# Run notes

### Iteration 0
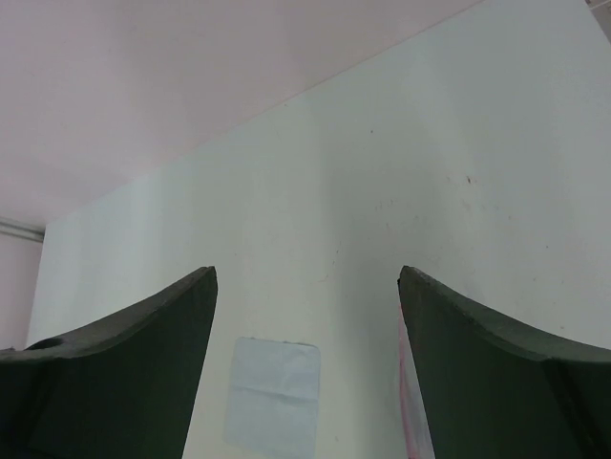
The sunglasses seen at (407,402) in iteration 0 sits 39 centimetres from the camera.
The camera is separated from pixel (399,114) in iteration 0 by 50 centimetres.

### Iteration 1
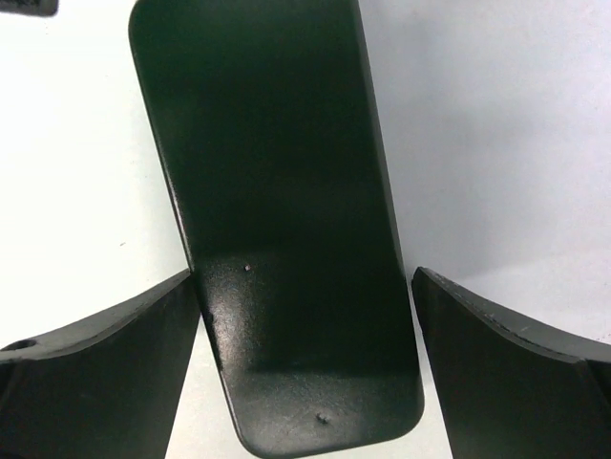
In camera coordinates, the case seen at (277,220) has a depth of 12 centimetres.
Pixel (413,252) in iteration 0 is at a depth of 44 centimetres.
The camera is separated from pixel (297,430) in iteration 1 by 13 centimetres.
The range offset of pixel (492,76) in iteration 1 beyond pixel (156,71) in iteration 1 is 3 centimetres.
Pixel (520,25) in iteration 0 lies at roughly 45 centimetres from the camera.
